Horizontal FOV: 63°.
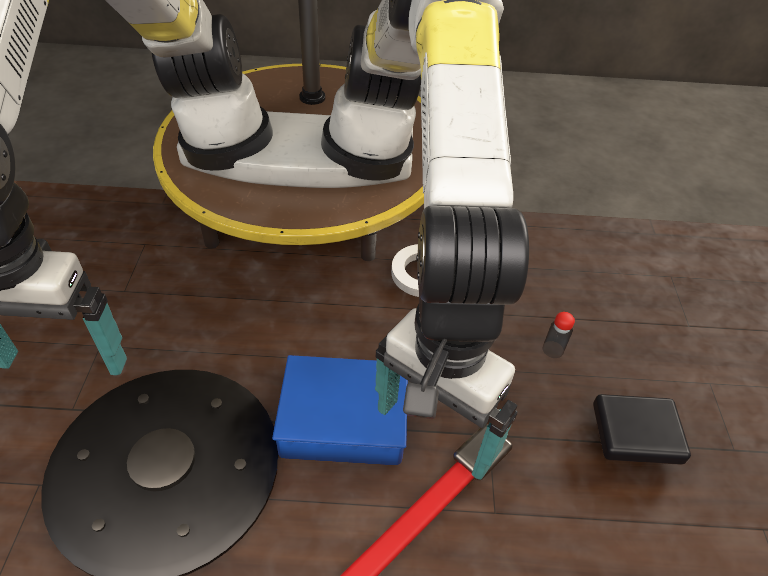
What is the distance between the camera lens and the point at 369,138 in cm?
107.3

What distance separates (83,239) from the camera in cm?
118.4

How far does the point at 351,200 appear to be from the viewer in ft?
3.651

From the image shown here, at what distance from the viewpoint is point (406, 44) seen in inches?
30.41

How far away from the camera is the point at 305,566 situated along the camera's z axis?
801 mm

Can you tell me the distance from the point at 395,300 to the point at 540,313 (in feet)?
0.848

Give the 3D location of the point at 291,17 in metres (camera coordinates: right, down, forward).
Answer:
(-0.460, -1.345, 3.095)

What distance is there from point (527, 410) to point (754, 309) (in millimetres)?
503

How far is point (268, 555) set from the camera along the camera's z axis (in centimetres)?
80.8

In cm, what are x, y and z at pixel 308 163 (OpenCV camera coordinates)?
(-13.4, -22.0, 110.2)

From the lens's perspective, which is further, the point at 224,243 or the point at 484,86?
the point at 224,243

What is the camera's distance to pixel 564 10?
300.9cm

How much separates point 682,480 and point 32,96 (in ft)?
10.224

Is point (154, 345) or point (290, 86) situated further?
point (290, 86)

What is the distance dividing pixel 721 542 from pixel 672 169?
222.6cm

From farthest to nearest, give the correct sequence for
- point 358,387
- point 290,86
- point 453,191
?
point 290,86 → point 358,387 → point 453,191

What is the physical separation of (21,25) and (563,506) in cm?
84.1

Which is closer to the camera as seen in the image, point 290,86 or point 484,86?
point 484,86

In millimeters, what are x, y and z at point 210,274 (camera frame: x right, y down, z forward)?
(-317, -25, 1137)

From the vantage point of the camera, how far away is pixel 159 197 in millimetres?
1275

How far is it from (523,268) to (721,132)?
9.880 feet

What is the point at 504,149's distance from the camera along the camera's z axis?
0.475m

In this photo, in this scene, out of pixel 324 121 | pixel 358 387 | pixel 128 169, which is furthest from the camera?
pixel 128 169
